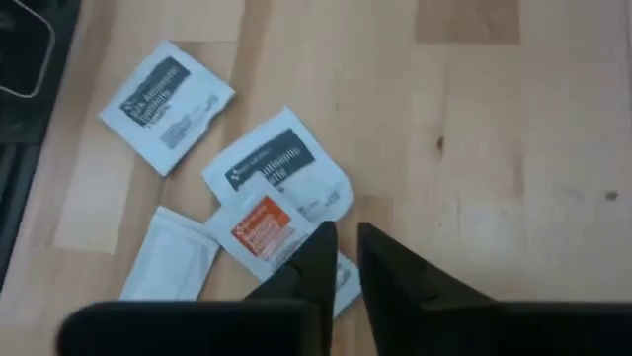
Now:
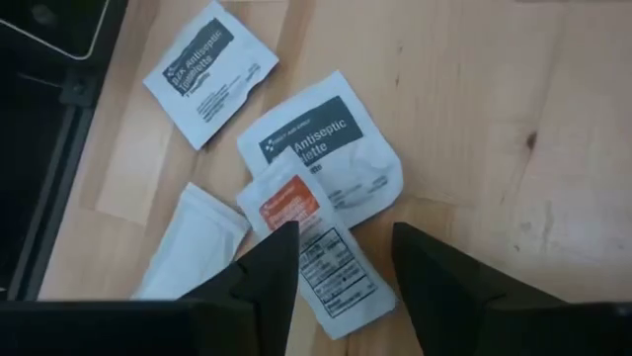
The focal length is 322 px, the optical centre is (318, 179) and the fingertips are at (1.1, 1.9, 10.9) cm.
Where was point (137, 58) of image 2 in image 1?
[89, 93]
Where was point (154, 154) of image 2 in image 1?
[118, 184]
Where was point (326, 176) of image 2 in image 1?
[290, 195]
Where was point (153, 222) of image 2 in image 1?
[122, 249]
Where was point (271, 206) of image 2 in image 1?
[244, 226]
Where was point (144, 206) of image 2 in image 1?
[111, 234]
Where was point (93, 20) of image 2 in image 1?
[38, 59]
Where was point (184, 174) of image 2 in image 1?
[151, 200]
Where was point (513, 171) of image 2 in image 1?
[430, 169]
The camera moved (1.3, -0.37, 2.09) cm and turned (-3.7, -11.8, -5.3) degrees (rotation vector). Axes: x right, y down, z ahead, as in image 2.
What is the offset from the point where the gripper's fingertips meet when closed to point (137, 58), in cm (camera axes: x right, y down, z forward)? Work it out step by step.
In image 1: (89, 93)
Lens distortion: small
With the camera's turn undone = (89, 93) rotated by (3.7, 11.8, 5.3) degrees = (182, 65)
Shift in x = 182 - 137 = 45 px
Pixels from centre = 182 - 318 = -136 px
Depth = (focal length * move right - pixels from centre * move ahead) / shift = (322 * 1.3 - (-136) * 2.09) / 45 = (418.6 - (-284.24)) / 45 = 702.84 / 45 = 15.6 cm
Right of the camera = (x - centre x) * depth / focal length = (137 - 318) * 15.6 / 322 = -8.8 cm
Down from the camera = (y - centre y) * depth / focal length = (58 - 179) * 15.6 / 322 = -5.9 cm
Offset = (right, down, depth) - fingertips = (-8.8, -5.9, 15.6) - (1.1, 1.9, 10.9) = (-9.9, -7.8, 4.7) cm
Between the fingers? no
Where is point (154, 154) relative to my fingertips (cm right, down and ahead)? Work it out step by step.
In image 1: (118, 184)
Lens distortion: small
With the camera's turn undone = (118, 184) rotated by (3.7, 11.8, 5.3) degrees = (201, 150)
Shift in x = 201 - 154 = 47 px
Pixels from centre = 201 - 318 = -117 px
Depth = (focal length * move right - pixels from centre * move ahead) / shift = (322 * 1.3 - (-117) * 2.09) / 47 = (418.6 - (-244.53)) / 47 = 663.13 / 47 = 14.1 cm
Right of the camera = (x - centre x) * depth / focal length = (154 - 318) * 14.1 / 322 = -7.2 cm
Down from the camera = (y - centre y) * depth / focal length = (154 - 179) * 14.1 / 322 = -1.1 cm
Offset = (right, down, depth) - fingertips = (-7.2, -1.1, 14.1) - (1.1, 1.9, 10.9) = (-8.3, -3.0, 3.2) cm
Between the fingers? no
